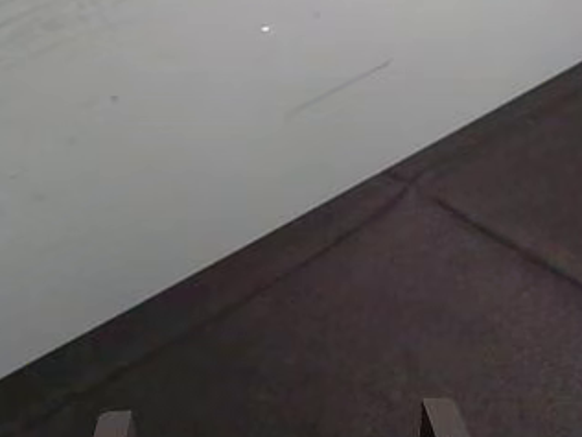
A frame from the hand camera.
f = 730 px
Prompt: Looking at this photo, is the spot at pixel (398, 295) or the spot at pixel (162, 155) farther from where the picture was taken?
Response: It's the spot at pixel (162, 155).

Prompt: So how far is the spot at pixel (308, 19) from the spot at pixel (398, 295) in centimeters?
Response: Estimated: 30.9 cm.

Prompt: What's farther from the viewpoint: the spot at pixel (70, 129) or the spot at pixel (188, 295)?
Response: the spot at pixel (70, 129)

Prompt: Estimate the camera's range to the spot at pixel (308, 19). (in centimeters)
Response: 65.7 cm.

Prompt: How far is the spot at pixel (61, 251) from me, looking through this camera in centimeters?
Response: Around 67.6 cm.

